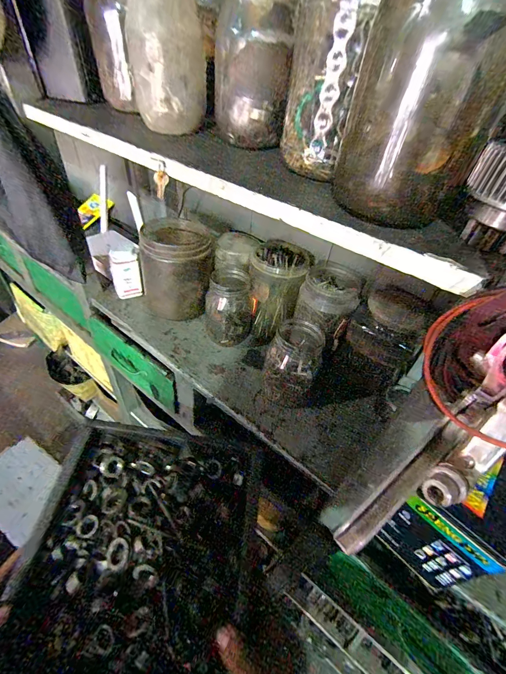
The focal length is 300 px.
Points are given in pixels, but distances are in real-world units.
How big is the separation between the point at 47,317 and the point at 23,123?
67.8cm

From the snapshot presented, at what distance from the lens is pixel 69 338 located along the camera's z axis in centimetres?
99.1

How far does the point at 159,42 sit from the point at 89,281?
438 millimetres

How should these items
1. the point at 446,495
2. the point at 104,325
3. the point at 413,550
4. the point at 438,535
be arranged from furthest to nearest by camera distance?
the point at 104,325 → the point at 413,550 → the point at 438,535 → the point at 446,495

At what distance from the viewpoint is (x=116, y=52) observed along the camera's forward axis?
0.361 m

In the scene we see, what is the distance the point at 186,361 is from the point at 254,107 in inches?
14.55

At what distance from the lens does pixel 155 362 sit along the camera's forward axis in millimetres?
551

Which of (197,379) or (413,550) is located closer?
(413,550)

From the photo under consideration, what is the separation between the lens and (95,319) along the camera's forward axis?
630mm

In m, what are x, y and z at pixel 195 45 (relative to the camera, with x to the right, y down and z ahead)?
(-0.058, -0.293, 0.305)

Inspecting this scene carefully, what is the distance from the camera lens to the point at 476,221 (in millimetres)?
202

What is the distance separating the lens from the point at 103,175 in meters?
0.698

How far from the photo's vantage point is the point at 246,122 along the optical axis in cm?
31.3

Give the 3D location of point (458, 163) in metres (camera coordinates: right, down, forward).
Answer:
(0.129, -0.109, 0.191)

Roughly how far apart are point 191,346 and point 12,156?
1.183ft

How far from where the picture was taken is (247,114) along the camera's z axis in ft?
1.011

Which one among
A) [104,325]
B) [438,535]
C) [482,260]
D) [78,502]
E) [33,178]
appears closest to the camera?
[482,260]

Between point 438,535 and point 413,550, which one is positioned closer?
point 438,535

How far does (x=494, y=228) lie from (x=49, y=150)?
537 mm

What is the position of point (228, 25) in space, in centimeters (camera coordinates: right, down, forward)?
(-2.2, -27.8, 27.1)

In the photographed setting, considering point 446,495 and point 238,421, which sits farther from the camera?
point 238,421

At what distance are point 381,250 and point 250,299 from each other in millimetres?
335

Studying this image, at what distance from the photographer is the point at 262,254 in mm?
525
